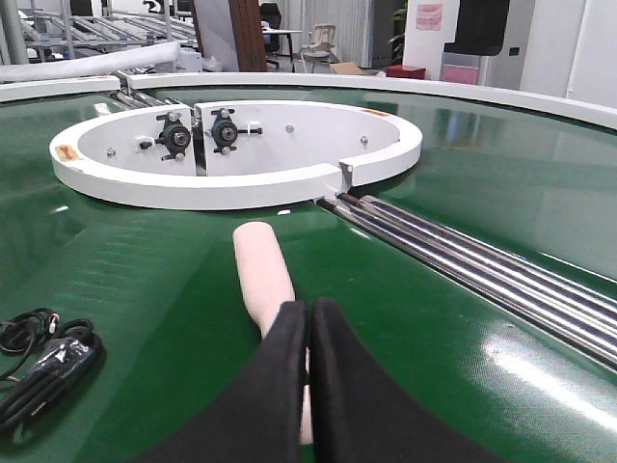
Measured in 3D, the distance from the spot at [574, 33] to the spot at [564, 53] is 0.4 feet.
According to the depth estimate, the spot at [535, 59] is 10.4 feet from the camera.
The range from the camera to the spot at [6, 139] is 3.0 feet.
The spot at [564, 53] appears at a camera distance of 10.0 feet.
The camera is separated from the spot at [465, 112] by 4.1 feet.
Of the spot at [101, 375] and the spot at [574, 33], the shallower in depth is the spot at [101, 375].
